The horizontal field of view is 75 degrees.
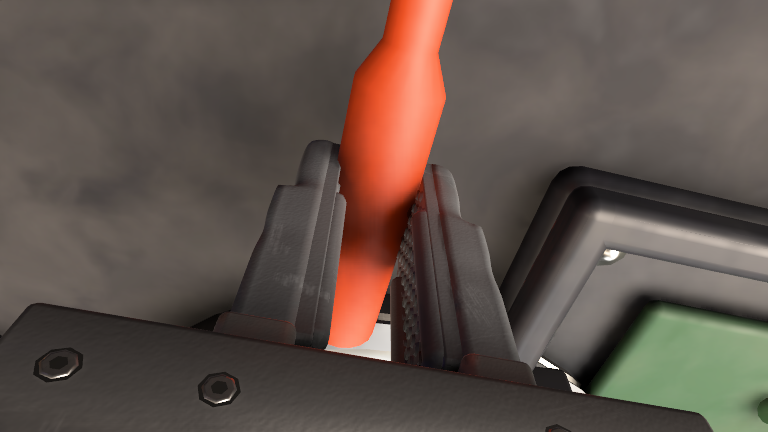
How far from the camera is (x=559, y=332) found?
8.55 inches

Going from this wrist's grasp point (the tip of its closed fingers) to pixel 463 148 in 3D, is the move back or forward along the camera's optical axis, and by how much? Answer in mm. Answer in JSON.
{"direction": "forward", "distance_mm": 32}

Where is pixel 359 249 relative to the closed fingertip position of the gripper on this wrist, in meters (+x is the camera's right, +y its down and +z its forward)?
(-0.003, 0.016, -0.015)

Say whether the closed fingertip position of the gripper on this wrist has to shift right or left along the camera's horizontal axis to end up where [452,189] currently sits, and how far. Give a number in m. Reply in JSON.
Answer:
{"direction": "right", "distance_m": 0.022}

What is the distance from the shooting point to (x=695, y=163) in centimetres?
18.8

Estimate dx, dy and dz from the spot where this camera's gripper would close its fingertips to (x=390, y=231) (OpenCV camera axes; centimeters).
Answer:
(0.5, 1.1, -1.6)

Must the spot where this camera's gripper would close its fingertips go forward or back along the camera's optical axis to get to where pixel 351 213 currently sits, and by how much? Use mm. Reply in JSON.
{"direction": "back", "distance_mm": 19}

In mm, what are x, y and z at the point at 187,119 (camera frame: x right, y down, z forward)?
(-70, -34, 179)

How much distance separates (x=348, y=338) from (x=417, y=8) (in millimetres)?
98

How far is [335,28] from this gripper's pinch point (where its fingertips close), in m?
0.055

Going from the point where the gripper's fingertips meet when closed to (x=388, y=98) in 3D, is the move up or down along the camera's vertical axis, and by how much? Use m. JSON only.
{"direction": "up", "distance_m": 0.020}

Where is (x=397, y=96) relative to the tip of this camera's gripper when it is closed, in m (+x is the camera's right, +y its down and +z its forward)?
(0.007, -0.021, -0.037)

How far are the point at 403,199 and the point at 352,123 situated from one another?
24 millimetres

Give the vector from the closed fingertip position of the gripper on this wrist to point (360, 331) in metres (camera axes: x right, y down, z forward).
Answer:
(-0.004, 0.043, 0.004)

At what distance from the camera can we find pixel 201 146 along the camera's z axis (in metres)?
0.185

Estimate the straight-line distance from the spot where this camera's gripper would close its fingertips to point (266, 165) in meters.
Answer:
0.055

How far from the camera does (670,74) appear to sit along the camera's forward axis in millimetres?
170

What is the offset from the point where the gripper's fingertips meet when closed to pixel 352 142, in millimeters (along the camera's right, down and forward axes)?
(-4, -11, -27)

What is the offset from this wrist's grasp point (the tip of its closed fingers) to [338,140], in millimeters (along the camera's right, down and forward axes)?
(-13, -20, 30)

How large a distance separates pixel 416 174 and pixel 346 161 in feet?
0.061
